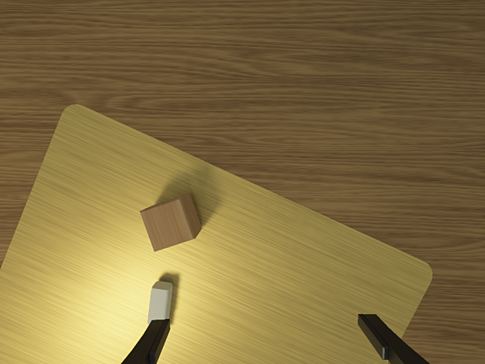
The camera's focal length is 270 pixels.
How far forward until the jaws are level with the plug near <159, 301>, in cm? 12.6 centimeters.
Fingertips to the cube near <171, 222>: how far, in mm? 129 millimeters.
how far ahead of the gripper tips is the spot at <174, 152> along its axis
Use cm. 14.6 centimeters.
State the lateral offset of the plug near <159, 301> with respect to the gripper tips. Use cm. Left: 8.8 centimeters.
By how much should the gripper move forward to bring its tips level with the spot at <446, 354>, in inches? 5.3 inches.
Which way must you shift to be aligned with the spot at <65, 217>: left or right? Left.
